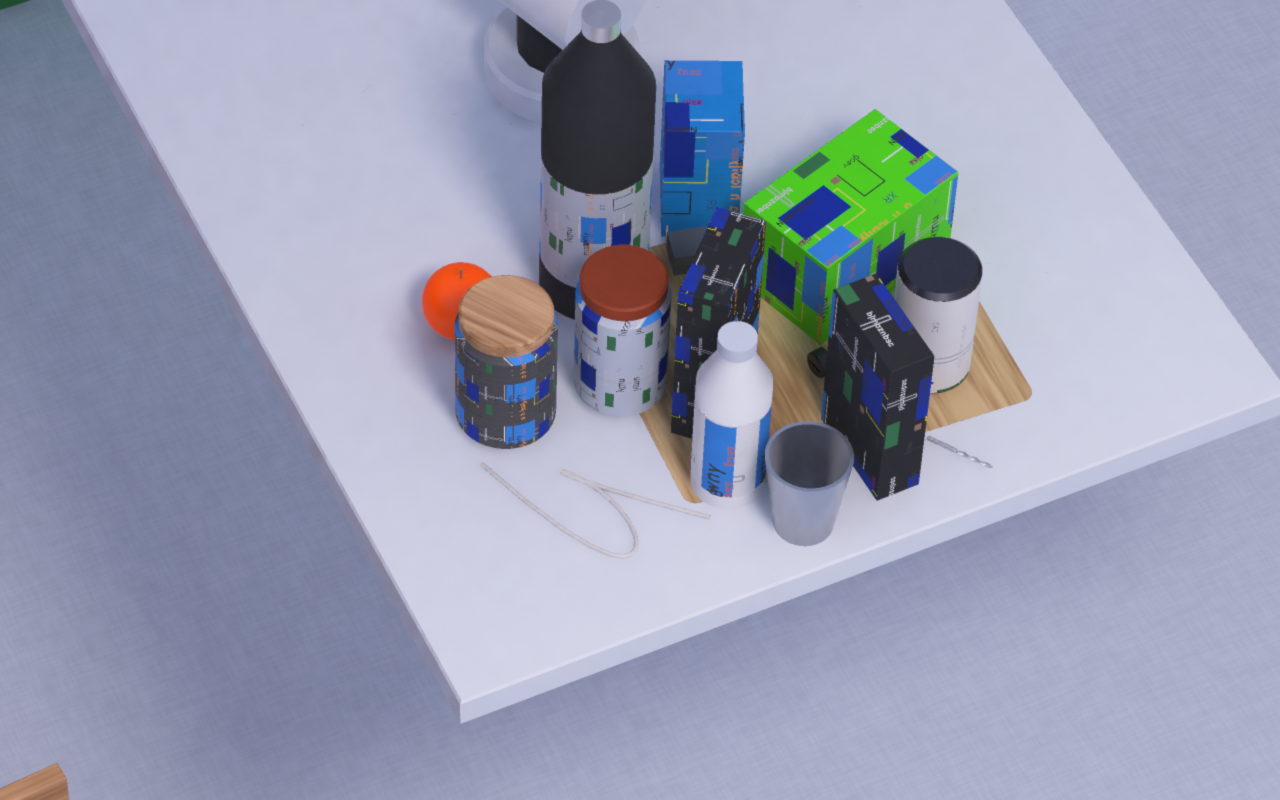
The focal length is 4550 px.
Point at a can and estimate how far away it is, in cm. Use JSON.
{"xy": [942, 303], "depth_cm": 352.5}
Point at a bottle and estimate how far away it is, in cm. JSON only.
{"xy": [731, 421], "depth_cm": 345.3}
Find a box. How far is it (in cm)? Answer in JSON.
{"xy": [877, 385], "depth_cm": 345.8}
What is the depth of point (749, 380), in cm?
343.5
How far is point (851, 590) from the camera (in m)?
4.38
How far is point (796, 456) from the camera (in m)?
3.51
